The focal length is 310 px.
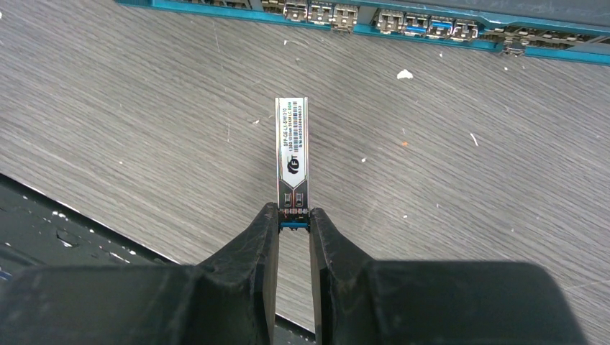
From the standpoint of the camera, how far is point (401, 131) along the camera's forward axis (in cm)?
21.2

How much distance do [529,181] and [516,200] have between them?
1.6 centimetres

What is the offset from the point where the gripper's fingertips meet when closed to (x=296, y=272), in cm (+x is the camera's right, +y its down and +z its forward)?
(0.0, 5.0, 7.3)

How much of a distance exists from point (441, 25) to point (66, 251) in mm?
288

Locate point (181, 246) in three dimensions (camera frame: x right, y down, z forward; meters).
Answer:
(-0.085, 0.050, 0.221)

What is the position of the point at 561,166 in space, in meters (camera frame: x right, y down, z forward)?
(0.181, -0.007, 0.213)

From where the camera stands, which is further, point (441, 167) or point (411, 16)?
point (441, 167)

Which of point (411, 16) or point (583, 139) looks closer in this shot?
point (411, 16)

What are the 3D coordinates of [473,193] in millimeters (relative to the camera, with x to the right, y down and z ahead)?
(120, 12, 216)

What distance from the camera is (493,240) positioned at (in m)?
0.22

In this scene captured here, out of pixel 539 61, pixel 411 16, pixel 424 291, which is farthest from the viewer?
pixel 539 61

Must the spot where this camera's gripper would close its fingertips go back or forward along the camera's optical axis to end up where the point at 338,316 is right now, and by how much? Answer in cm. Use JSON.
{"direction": "back", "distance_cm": 9.4}

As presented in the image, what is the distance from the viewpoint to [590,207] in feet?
0.71

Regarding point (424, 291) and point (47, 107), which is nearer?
point (424, 291)

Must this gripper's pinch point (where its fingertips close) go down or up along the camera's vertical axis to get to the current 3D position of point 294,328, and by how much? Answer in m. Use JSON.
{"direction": "down", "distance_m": 0.093}

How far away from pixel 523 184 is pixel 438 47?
11.1 cm

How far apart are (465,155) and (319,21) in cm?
13.2

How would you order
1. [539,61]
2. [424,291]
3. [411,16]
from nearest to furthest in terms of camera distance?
[424,291], [411,16], [539,61]

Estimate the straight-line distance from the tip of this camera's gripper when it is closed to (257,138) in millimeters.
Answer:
82

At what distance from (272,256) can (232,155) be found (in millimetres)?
132

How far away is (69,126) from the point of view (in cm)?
21.4

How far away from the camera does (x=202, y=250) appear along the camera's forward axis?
0.22 meters

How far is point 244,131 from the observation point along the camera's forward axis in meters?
0.21

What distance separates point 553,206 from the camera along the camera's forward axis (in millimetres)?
216

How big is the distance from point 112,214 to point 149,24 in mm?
134

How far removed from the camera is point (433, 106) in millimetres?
210

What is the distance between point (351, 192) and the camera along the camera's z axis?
21.6 cm
